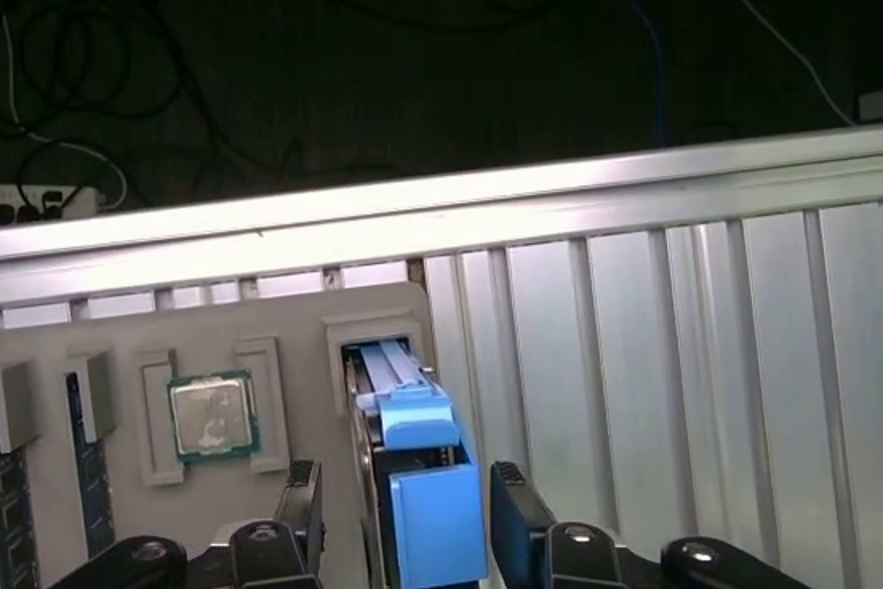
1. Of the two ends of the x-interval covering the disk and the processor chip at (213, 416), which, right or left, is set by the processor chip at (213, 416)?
left
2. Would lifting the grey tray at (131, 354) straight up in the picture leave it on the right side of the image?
no
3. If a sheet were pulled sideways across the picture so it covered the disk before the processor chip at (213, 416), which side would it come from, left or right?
right
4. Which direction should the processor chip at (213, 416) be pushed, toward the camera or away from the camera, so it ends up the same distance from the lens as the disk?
toward the camera
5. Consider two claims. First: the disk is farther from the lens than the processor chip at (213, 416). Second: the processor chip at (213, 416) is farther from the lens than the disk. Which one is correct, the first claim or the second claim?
the second claim
